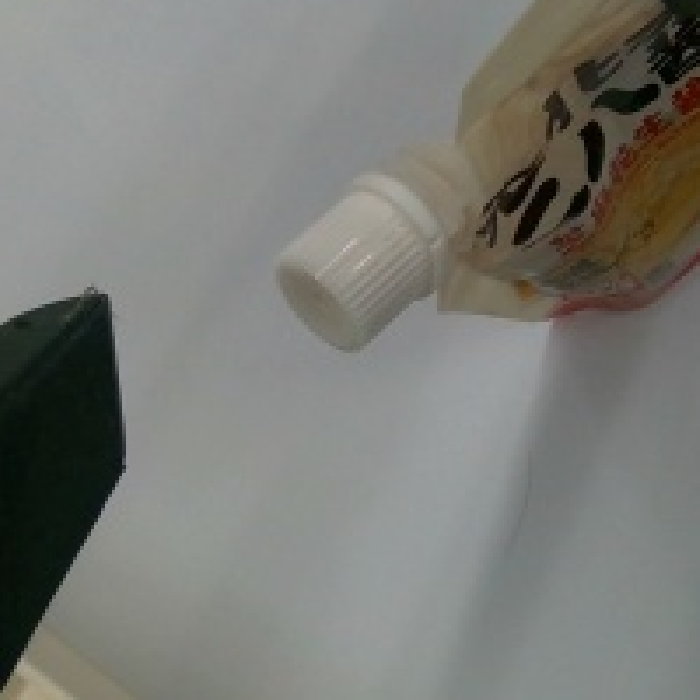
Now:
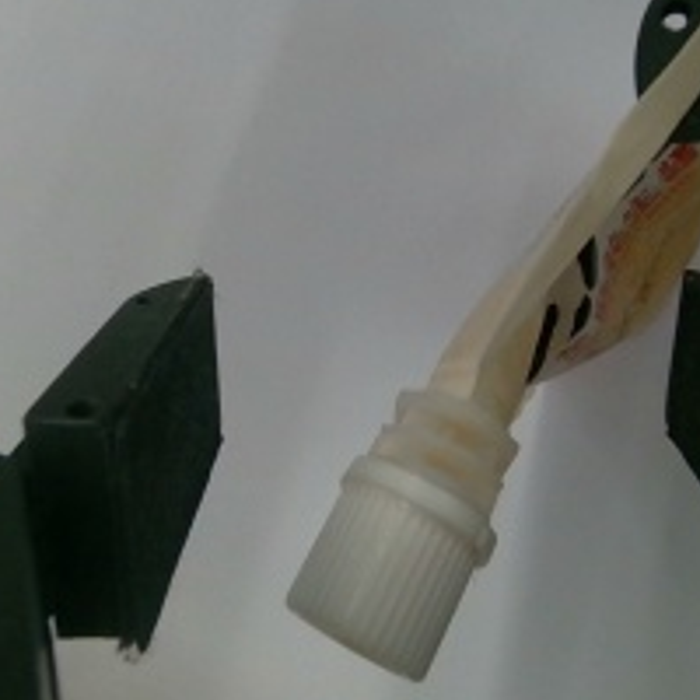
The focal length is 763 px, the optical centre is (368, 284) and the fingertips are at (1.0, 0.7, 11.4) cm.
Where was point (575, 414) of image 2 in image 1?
[585, 372]
